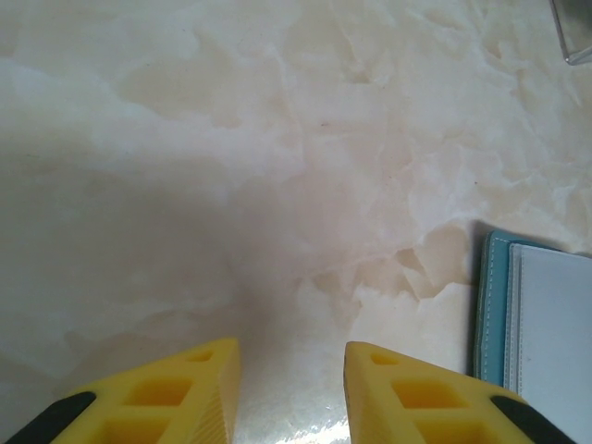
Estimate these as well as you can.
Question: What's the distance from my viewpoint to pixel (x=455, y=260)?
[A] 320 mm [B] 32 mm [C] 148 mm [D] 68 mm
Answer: [C]

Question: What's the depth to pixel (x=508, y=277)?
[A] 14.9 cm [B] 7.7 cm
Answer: [A]

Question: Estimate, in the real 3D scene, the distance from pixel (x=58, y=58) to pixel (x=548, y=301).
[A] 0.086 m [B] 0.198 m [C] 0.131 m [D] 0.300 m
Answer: [B]

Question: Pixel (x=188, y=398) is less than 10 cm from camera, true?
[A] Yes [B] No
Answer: [A]

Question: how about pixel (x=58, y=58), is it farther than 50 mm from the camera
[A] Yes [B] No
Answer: [A]

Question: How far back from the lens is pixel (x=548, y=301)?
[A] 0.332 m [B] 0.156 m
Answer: [B]

